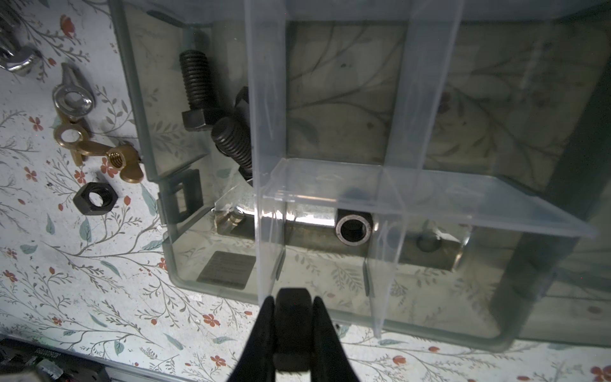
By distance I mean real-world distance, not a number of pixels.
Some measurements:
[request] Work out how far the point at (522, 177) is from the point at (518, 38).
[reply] 2.5 inches
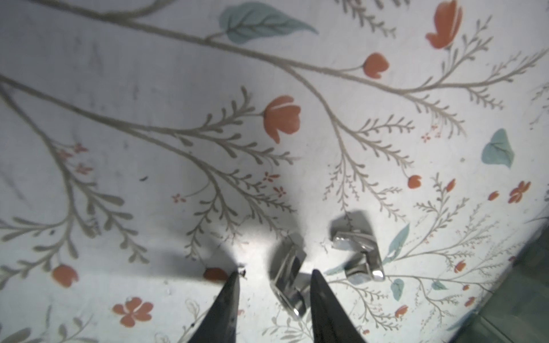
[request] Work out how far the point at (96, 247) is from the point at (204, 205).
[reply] 1.7 inches
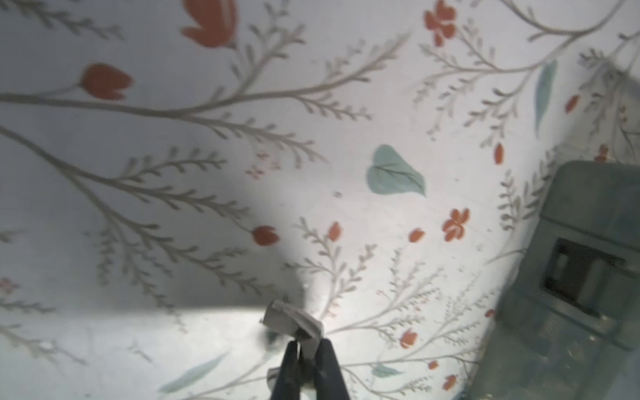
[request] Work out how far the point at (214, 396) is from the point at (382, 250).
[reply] 3.5 inches
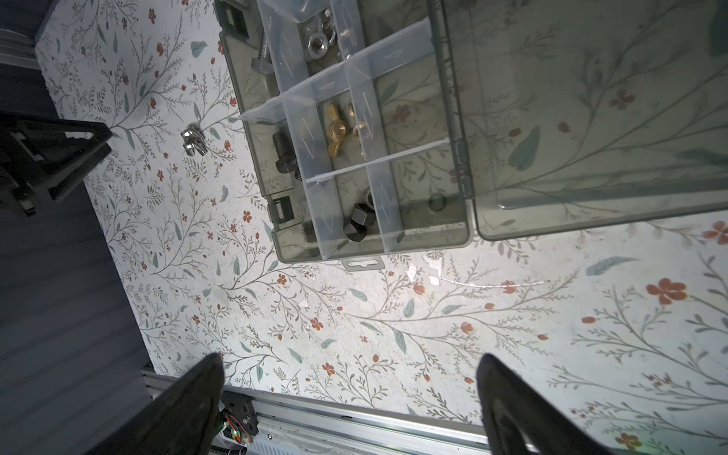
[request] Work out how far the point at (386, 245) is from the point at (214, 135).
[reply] 11.3 inches
